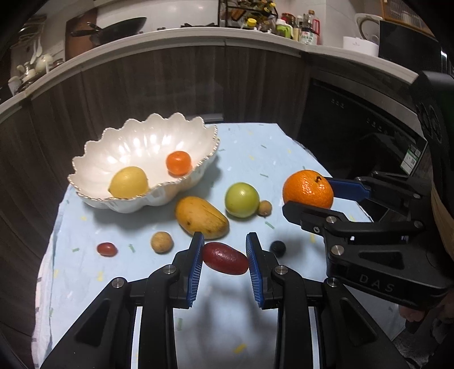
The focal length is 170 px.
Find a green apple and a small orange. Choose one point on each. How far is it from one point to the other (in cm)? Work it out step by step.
Green apple: pixel (242, 199), depth ≈ 22.3 cm
Small orange: pixel (178, 162), depth ≈ 28.2 cm
Offset in the image plane ≈ 11.7 cm
Depth offset = 28.2 - 22.3 = 5.9 cm
Straight-line distance = √(offset in the image plane² + depth offset²) = √(11.7² + 5.9²) = 13.1 cm
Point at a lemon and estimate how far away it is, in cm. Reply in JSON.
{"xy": [128, 182], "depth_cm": 21.5}
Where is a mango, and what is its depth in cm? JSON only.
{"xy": [201, 217], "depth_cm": 20.9}
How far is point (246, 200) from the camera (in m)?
0.224
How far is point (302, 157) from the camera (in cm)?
36.0
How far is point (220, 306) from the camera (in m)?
0.155
